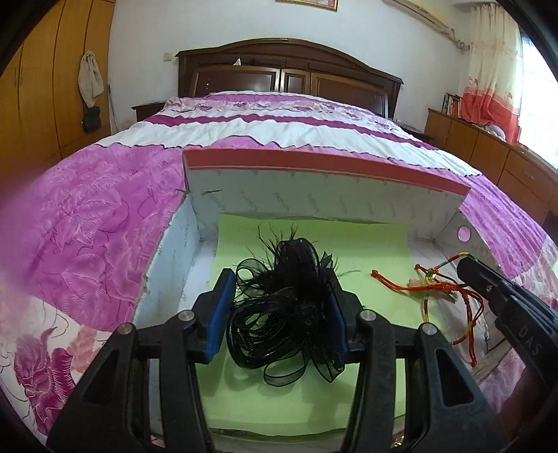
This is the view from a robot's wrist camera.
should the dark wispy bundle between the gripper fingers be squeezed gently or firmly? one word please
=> gently
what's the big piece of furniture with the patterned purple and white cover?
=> a bed
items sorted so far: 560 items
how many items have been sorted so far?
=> 560 items
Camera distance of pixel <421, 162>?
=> about 52.3 cm
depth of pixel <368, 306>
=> about 14.3 cm
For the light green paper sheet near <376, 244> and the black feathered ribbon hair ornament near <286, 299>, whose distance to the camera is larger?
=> the light green paper sheet
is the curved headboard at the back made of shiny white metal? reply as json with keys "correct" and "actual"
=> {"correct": false, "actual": "dark brown wood"}
